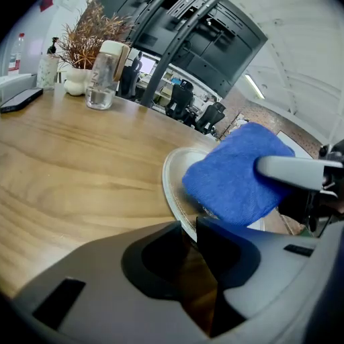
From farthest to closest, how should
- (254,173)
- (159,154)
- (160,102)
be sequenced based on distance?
(160,102), (159,154), (254,173)

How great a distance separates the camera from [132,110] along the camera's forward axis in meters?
0.288

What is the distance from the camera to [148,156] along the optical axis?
168mm

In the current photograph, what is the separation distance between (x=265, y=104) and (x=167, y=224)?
17.053ft

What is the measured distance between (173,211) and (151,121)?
271 mm

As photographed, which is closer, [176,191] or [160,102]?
[176,191]

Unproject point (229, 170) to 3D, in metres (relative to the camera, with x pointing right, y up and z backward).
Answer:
(0.064, 0.002, -0.102)

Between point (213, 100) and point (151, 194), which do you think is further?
point (213, 100)

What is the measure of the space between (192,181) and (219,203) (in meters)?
0.039

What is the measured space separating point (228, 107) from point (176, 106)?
3.190 meters

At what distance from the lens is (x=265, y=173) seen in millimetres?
80

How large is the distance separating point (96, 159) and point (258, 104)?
5.337 m

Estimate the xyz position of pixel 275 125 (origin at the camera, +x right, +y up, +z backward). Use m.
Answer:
(3.652, 1.698, -2.295)

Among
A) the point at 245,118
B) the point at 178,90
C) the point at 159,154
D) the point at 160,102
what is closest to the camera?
the point at 159,154

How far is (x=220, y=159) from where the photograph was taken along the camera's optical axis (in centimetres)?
10.7

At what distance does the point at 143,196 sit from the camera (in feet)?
0.379

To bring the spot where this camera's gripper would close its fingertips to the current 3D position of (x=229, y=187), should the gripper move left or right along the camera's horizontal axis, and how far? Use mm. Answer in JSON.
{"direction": "right", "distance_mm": 37}

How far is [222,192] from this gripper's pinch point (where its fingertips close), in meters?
0.041

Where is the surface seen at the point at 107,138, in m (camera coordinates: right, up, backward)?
(-0.110, 0.055, -0.155)

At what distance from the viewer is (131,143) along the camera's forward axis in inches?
6.82

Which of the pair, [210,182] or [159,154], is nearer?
[210,182]

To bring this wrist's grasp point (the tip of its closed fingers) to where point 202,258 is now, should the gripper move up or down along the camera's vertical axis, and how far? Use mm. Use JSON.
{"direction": "down", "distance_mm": 43}

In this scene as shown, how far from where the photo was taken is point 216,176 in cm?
10.5

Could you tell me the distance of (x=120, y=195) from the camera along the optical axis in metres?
0.105

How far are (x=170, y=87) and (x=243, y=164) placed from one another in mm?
3124

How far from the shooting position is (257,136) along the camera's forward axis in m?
0.097

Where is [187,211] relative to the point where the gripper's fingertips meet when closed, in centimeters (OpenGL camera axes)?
(-0.8, 0.2, -1.4)
